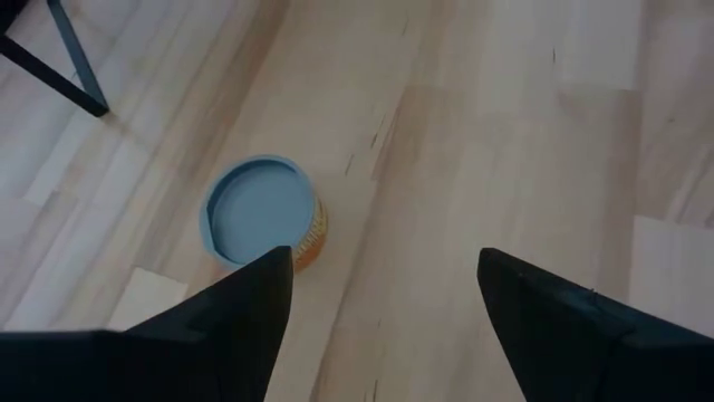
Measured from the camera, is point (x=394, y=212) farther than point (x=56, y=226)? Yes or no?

No

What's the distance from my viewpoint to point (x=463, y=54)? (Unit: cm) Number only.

24.3

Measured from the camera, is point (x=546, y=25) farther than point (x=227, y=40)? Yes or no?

No

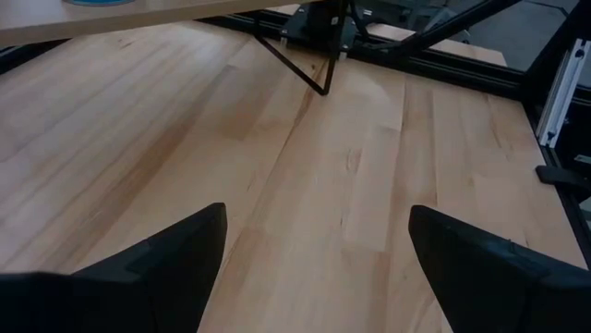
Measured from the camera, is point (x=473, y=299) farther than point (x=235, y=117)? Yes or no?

No

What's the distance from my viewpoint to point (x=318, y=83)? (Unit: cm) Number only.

46.2

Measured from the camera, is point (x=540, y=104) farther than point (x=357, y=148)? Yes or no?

Yes

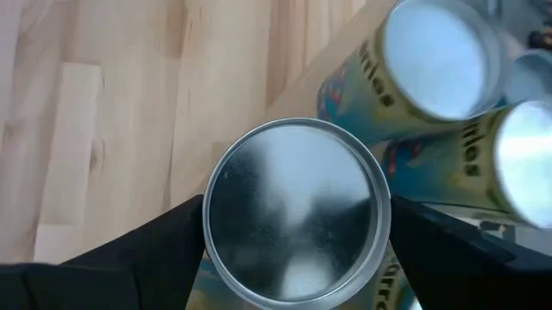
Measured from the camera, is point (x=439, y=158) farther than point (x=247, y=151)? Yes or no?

Yes

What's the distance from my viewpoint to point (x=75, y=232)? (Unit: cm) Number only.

31.7

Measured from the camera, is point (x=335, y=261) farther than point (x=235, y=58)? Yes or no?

No

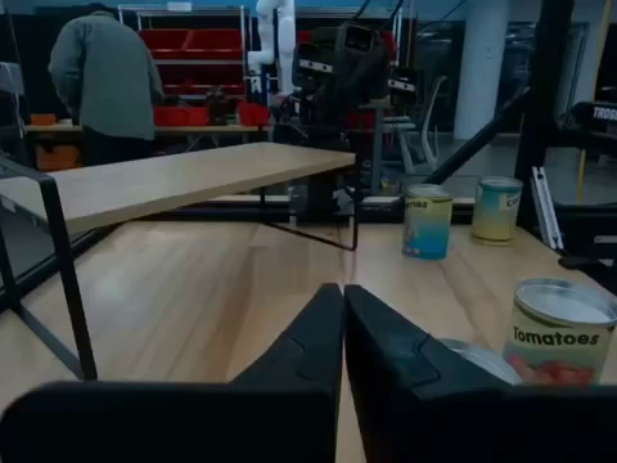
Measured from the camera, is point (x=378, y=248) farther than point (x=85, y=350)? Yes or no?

Yes

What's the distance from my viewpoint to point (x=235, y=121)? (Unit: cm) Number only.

308.8

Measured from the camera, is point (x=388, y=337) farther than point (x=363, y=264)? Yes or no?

No

